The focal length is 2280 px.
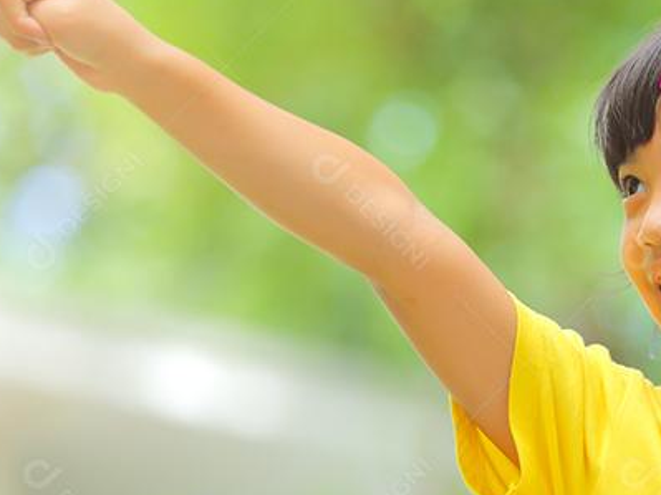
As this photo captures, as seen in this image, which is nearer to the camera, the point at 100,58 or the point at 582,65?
the point at 100,58

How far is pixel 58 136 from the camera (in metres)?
10.7

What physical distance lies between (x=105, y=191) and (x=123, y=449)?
8.79ft

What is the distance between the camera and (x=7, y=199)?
1073 centimetres

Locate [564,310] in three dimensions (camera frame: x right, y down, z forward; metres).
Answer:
(0.82, 0.22, 7.97)

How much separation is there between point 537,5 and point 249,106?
7.03 meters

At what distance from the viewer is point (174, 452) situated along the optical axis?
7.05 meters

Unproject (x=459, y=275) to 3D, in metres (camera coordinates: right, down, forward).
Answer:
(0.08, 0.02, 1.42)

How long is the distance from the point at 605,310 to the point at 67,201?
226 inches

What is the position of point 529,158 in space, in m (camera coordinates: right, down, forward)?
(0.72, -0.32, 8.21)

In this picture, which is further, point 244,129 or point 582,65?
point 582,65

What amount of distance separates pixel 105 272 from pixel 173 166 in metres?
0.53

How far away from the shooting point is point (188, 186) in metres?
9.07

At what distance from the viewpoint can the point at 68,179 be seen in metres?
10.6

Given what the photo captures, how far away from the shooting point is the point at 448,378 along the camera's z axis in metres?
1.45

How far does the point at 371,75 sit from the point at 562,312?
1201 millimetres

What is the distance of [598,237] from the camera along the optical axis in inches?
301

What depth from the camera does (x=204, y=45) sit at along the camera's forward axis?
8692 millimetres

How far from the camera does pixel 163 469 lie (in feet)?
23.6

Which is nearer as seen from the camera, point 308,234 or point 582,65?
point 308,234

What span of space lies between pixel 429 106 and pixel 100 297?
1554mm
